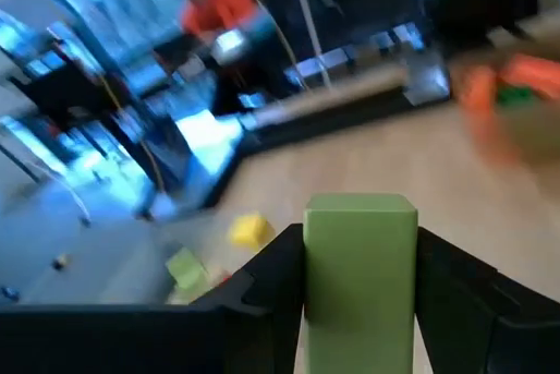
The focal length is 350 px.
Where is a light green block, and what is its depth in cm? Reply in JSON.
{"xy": [360, 226], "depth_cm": 8.8}
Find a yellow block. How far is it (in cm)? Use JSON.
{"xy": [251, 233], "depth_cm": 32.6}
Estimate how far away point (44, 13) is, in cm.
312.9
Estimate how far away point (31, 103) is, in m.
2.12
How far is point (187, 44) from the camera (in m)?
2.21
